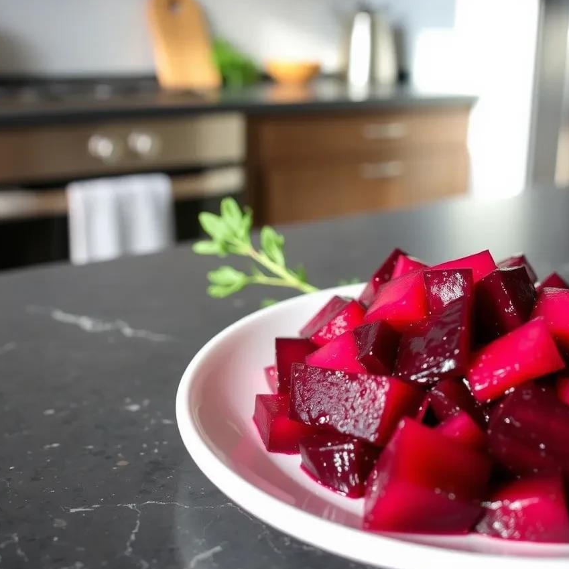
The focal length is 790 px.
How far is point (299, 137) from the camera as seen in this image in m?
2.80

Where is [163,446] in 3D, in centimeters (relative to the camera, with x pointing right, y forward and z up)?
(-10, 63, -13)

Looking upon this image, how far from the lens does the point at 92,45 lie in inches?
124

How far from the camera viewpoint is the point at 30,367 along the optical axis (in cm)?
79

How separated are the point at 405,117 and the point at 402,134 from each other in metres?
0.06

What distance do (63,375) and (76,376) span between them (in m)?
0.01

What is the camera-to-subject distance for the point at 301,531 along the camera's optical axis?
0.42 metres

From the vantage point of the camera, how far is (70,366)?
31.2 inches

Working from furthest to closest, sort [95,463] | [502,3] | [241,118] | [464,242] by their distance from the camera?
[502,3], [241,118], [464,242], [95,463]

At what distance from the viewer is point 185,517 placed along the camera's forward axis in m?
0.53

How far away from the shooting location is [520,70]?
318cm

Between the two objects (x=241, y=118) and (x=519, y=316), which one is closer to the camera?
(x=519, y=316)

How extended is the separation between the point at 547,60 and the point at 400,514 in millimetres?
3043

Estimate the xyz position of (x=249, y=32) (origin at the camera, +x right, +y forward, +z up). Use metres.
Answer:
(-0.15, 3.47, 1.11)

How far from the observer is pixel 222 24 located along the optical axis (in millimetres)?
3385

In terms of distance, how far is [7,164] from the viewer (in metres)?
2.30

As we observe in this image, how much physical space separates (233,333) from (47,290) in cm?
44

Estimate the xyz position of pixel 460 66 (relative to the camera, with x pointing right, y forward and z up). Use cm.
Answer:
(76, 340, 95)

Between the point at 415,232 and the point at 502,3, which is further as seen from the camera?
the point at 502,3

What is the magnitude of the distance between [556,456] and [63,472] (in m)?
0.35

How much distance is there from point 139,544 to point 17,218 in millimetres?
2011

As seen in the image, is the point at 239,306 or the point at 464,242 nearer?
the point at 239,306

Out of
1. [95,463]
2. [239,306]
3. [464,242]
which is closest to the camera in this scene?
[95,463]
